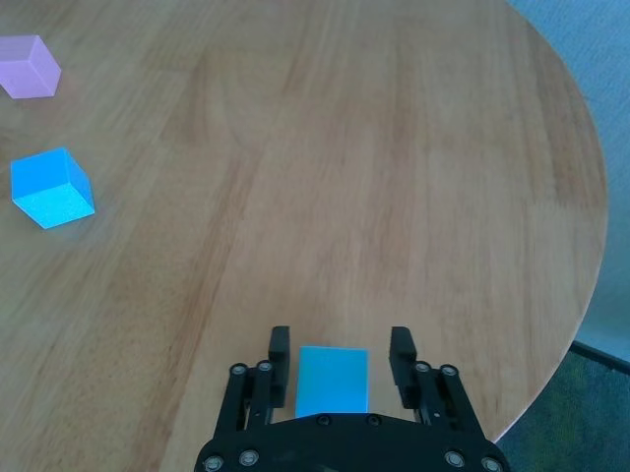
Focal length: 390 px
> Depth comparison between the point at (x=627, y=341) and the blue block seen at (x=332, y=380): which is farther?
point at (x=627, y=341)
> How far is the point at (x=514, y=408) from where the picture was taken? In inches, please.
7.4
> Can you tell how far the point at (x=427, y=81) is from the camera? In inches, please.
12.1
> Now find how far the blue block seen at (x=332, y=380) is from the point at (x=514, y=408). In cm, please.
9.6
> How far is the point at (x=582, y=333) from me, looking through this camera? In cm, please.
90.6
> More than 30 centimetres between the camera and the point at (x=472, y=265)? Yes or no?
no
